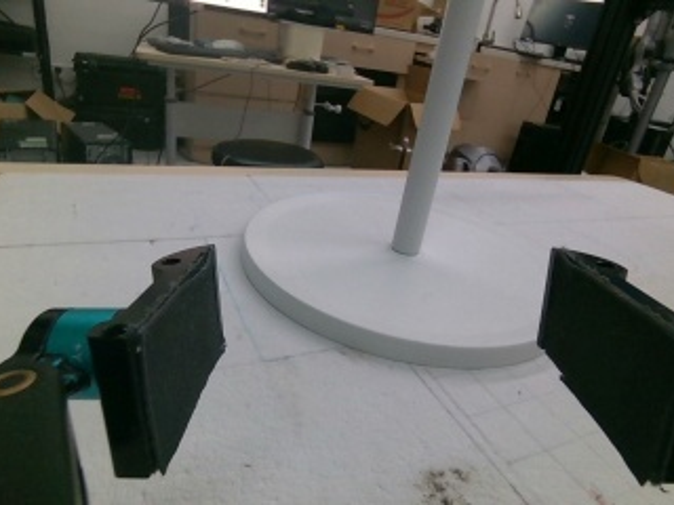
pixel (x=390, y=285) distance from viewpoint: 25.7 centimetres
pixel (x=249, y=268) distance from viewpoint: 26.2 centimetres
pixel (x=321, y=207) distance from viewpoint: 35.5 centimetres
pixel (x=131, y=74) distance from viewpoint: 244.0 centimetres
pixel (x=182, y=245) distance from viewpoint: 28.8 centimetres
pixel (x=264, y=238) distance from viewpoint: 28.7 centimetres
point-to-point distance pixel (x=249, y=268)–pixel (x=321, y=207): 11.0 centimetres
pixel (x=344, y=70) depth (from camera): 174.5 centimetres
